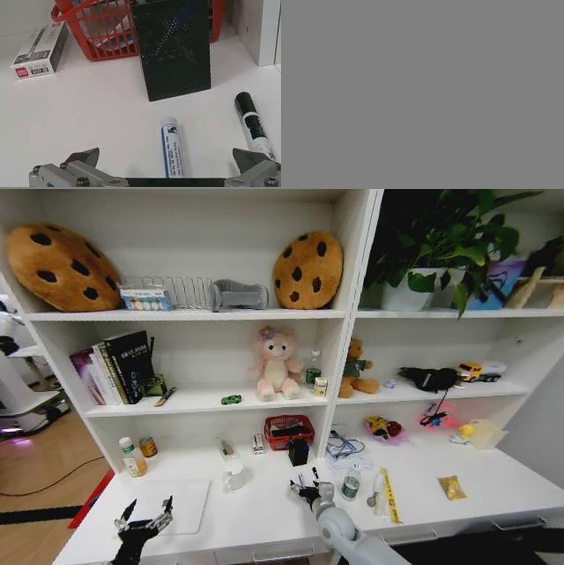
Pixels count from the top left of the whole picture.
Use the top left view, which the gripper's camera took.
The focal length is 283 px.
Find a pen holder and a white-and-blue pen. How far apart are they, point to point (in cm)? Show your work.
Pen holder: at (171, 44), depth ≈ 27.8 cm
White-and-blue pen: at (171, 146), depth ≈ 23.8 cm
Offset across the image ≈ 9.3 cm
Depth offset = 27.8 - 23.8 = 4.0 cm
Distance = √(offset across the image² + depth offset²) = √(9.3² + 4.0²) = 10.1 cm
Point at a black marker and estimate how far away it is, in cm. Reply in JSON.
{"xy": [253, 125], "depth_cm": 24.6}
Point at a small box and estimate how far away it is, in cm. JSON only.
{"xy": [41, 47], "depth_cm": 42.5}
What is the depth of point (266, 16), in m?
0.30
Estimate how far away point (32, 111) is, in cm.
33.3
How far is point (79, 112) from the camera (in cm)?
31.8
